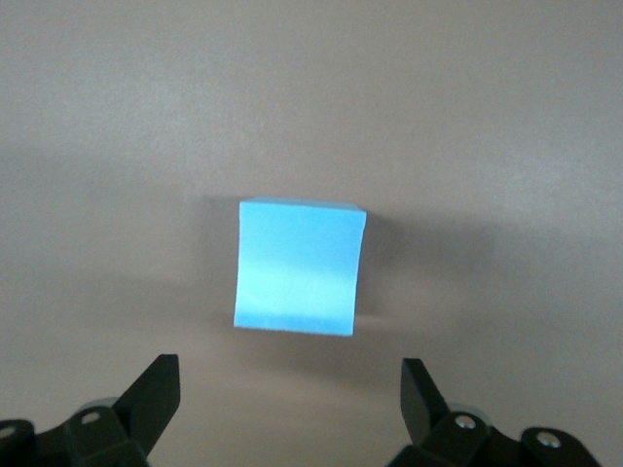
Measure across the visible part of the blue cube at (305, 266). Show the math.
Real size ≈ 5.7 cm
Endpoints: (237, 261), (358, 271)
Apparent size = √((358 - 237)² + (271 - 261)²) = 121 px
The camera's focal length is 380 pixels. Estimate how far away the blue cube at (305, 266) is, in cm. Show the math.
Distance from the camera = focal length × real size / apparent size = 380 × 5.7 / 121 = 17.9 cm
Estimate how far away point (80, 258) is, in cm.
23.6
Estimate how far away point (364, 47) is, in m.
0.22
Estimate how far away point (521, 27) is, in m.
0.22
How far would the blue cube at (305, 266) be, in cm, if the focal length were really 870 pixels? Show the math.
Distance from the camera = focal length × real size / apparent size = 870 × 5.7 / 121 = 41.0 cm
